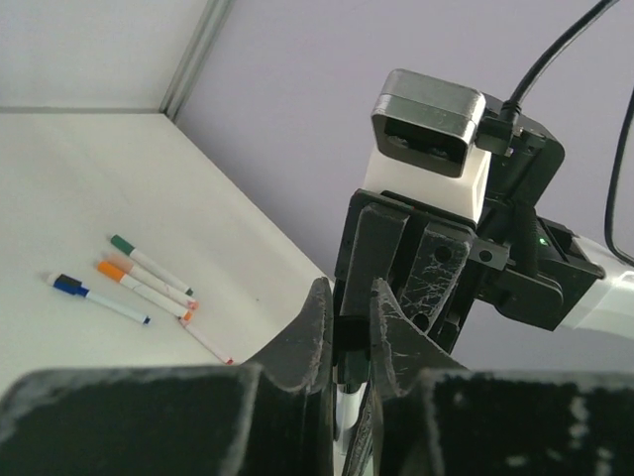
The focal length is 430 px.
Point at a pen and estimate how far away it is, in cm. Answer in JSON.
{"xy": [64, 283], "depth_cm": 45.2}
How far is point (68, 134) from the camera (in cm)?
62.8
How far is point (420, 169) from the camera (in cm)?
19.5
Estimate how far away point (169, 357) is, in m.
0.48
